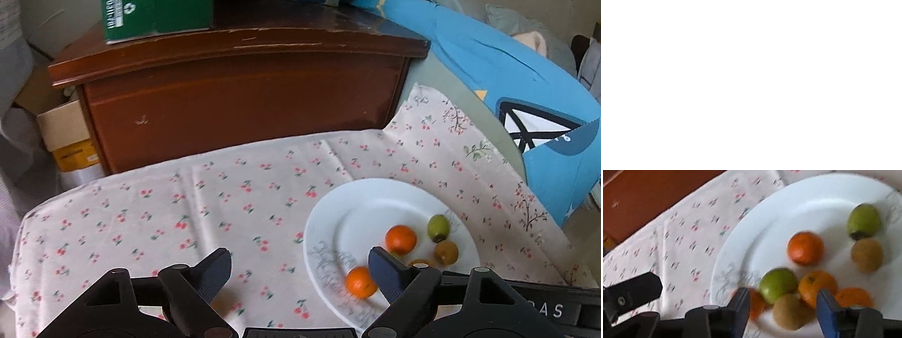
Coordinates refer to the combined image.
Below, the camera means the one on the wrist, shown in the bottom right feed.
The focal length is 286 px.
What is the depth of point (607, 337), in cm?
6.9
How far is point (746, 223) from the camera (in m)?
0.316
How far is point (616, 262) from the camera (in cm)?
42.0
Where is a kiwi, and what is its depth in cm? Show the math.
Position in the image: (792, 310)
Endpoints: (776, 300), (804, 325)
Span in the image = √((804 − 776)² + (325 − 300)²) = 38 px
Actual span ≈ 2.9 cm
Depth = focal length × actual span / span in the image = 286 × 2.9 / 38 = 21.8 cm
